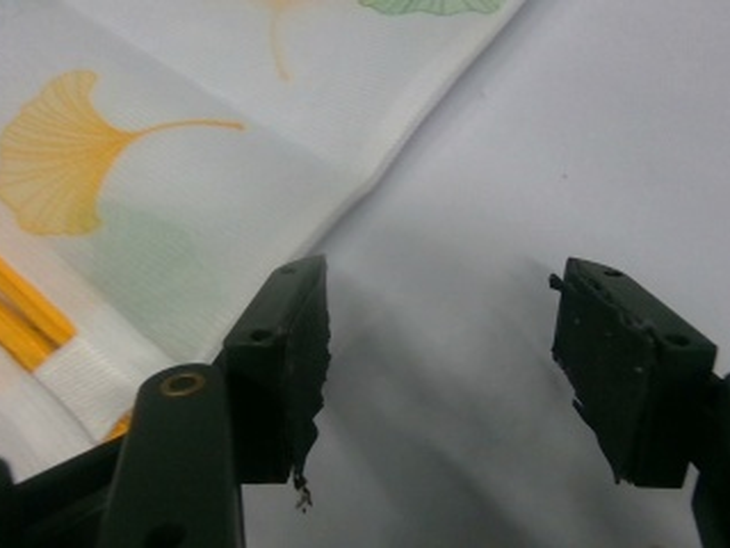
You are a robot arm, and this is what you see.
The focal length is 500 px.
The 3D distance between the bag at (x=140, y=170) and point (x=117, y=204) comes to 1.3 cm.
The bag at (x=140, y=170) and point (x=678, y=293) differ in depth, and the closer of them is point (x=678, y=293).
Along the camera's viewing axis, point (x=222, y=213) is 14.3 cm out.
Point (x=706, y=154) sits 14.7 cm from the camera.
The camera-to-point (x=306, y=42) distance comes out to 17.1 cm.
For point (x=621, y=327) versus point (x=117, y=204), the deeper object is point (x=117, y=204).
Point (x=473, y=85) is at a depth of 16.1 cm.
